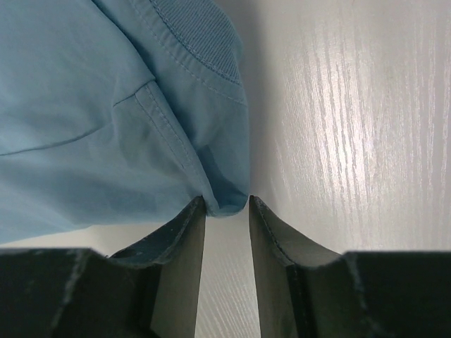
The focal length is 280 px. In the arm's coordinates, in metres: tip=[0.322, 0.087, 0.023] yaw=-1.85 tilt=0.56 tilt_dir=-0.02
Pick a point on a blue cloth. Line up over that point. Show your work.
Blue cloth: pixel (124, 109)
Going straight down, the gripper lands at: (226, 201)
Error right in the image ≈ -0.050 m
Error up in the image ≈ 0.050 m
Image right, in the arm's axes = (cos(yaw), sin(yaw)) = (cos(-1.85), sin(-1.85)) = (-0.276, -0.961)
Image up, in the arm's axes = (-sin(yaw), cos(yaw)) = (0.961, -0.276)
Move = error right × image right + error up × image up = -0.050 × (-0.276, -0.961) + 0.050 × (0.961, -0.276) = (0.062, 0.034) m
New position = tip + move = (0.322, 0.087) + (0.062, 0.034) = (0.384, 0.121) m
Length of the move = √(0.062² + 0.034²) = 0.071 m
Already lined up (within 0.02 m)? 0.071 ≥ 0.02, so no
